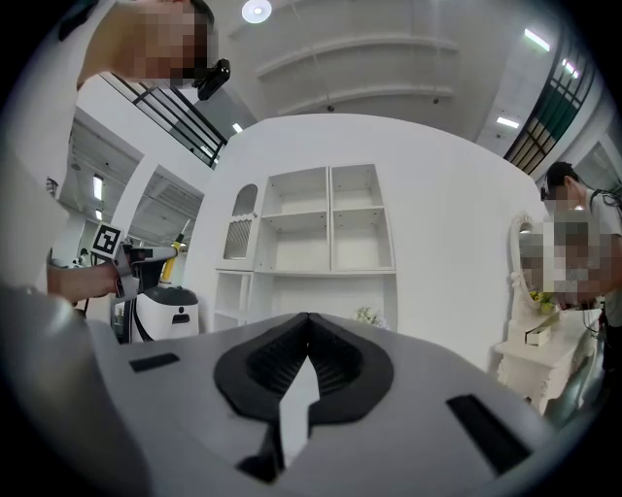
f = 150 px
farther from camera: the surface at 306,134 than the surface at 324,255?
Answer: yes
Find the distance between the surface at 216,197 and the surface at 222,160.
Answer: 2.7 ft
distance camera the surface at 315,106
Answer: 11.3 ft
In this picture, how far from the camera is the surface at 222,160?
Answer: 6.3 ft
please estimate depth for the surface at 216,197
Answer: 5.3 ft
